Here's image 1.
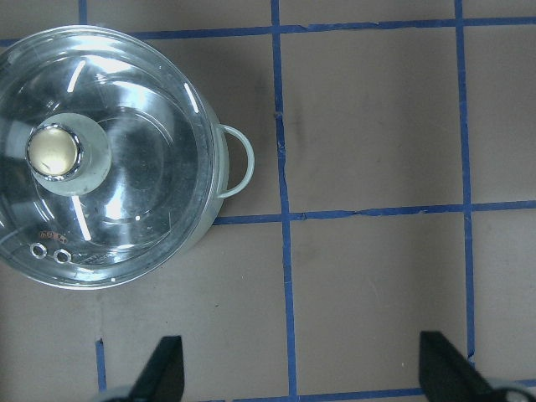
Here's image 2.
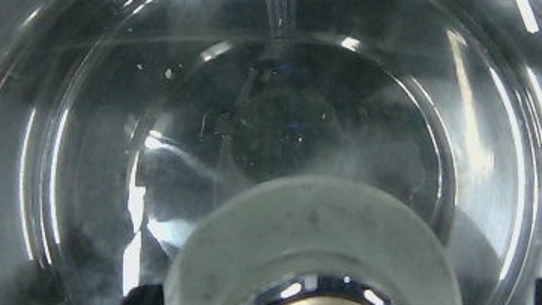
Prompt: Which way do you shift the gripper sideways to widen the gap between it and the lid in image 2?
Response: right

